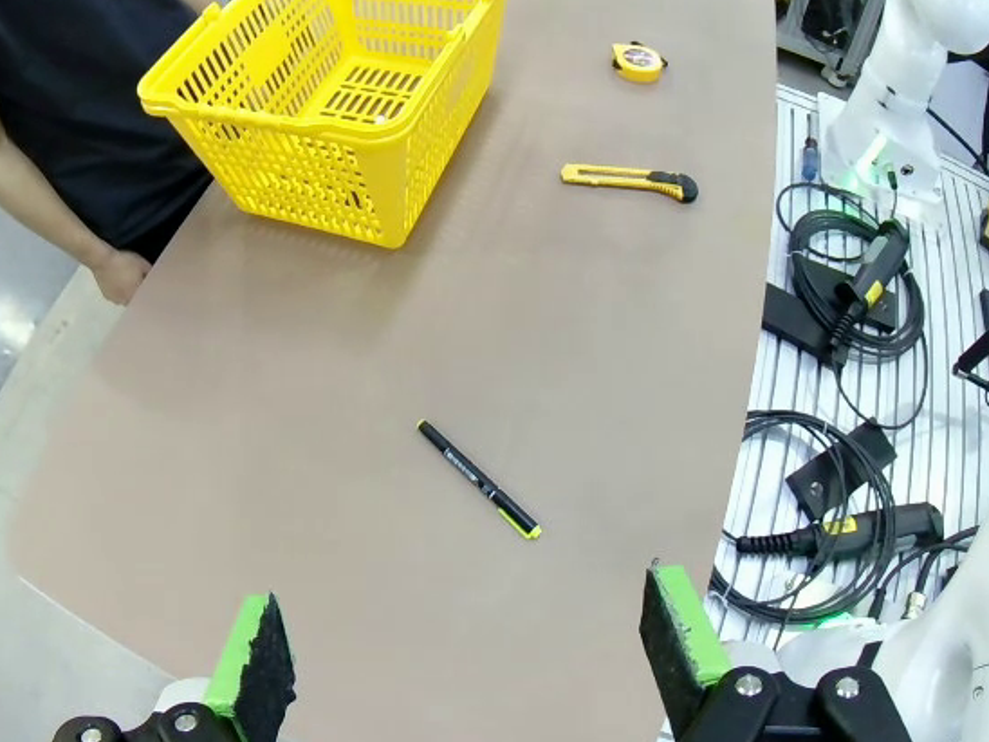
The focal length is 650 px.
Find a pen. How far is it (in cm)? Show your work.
Location: (522, 522)
Endpoints: (420, 420), (537, 536)
Span in the image = sqrt((537 - 420)^2 + (536 - 420)^2) = 165 px
True span ≈ 13.4 cm
Distance = focal length * true span / span in the image = 650 * 13.4 / 165 = 52.8 cm
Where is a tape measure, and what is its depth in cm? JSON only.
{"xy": [634, 58], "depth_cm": 70.4}
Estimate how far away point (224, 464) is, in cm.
54.1
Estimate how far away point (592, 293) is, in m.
0.585
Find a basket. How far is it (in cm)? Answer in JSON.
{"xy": [325, 94], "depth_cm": 72.3}
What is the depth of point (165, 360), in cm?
59.0
